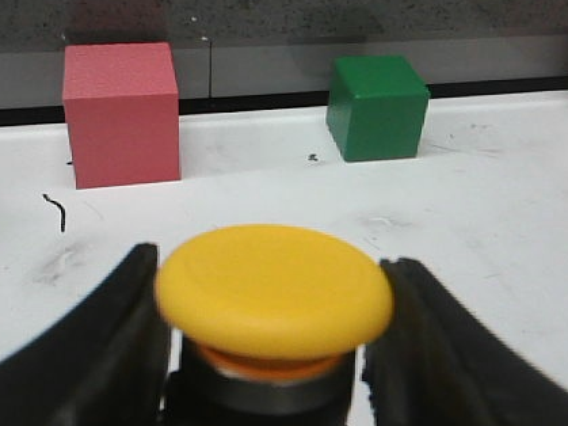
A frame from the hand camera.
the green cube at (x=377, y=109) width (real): 6.3 centimetres
